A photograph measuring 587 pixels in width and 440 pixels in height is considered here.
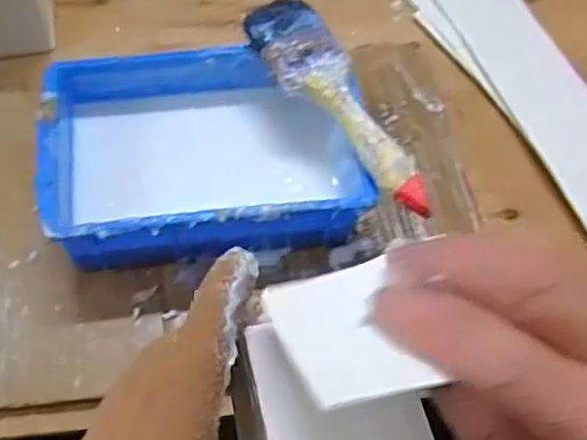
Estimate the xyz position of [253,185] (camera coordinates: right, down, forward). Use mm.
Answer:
(-28, -24, 435)

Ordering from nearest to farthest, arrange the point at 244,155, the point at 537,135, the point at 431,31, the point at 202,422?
1. the point at 202,422
2. the point at 244,155
3. the point at 537,135
4. the point at 431,31

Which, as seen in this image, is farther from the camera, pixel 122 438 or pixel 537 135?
pixel 537 135

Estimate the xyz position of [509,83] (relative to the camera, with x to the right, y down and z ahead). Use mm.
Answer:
(162, -104, 509)

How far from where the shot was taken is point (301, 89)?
1.347 ft

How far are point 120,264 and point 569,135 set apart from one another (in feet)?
1.10

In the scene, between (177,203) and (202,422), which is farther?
(177,203)

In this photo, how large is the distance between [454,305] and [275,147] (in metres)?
0.23

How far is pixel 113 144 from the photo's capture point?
41.4 cm

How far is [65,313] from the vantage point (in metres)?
0.40

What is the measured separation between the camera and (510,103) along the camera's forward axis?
19.80 inches

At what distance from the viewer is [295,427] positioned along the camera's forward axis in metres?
0.27

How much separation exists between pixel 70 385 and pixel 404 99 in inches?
12.44

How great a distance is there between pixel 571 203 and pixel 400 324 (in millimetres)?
273

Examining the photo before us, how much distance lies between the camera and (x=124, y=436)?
0.25m

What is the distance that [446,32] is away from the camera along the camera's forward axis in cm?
53.9

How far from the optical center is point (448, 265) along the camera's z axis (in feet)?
0.82

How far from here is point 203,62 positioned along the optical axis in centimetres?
43.4

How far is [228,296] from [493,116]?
309mm

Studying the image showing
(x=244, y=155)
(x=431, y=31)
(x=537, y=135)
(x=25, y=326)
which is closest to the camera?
(x=25, y=326)

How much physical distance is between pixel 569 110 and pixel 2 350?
0.43m

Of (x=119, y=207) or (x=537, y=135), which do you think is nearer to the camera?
(x=119, y=207)

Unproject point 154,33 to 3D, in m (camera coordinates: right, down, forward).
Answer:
(-0.117, -0.156, 0.526)
